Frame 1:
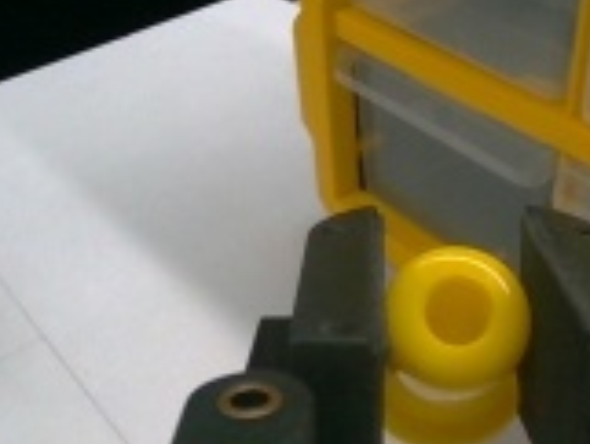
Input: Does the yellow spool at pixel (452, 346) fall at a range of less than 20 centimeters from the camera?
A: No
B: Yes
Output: B
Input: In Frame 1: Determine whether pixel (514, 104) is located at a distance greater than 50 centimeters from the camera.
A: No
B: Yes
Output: A
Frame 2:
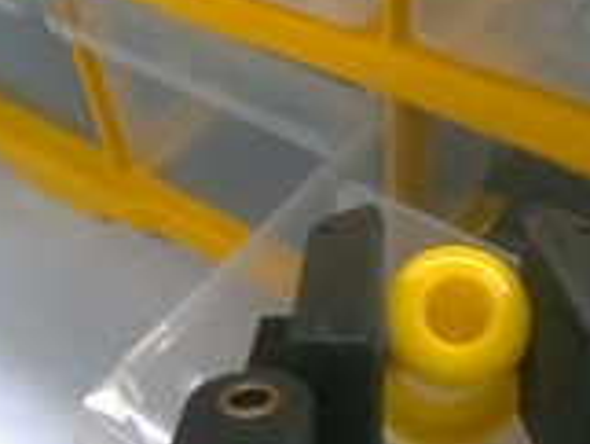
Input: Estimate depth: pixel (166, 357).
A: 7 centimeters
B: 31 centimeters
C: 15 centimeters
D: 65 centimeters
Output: C
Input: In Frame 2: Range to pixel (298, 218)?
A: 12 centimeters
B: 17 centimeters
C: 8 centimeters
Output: B
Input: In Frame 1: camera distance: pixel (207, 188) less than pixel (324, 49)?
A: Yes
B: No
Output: B
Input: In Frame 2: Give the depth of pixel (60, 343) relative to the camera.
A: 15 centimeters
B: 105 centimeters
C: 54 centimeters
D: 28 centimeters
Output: D
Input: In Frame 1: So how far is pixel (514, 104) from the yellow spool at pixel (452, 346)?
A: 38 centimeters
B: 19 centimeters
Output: B
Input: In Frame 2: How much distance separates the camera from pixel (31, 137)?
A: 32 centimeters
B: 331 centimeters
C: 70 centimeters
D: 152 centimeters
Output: A
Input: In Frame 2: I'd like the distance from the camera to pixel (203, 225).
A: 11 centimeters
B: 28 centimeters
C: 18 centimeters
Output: B
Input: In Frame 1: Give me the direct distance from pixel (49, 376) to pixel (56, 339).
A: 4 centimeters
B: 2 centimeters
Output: B
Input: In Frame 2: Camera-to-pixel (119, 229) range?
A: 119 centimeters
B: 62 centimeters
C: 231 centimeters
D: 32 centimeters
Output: D
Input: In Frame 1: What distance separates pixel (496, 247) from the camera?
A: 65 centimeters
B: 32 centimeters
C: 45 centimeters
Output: B
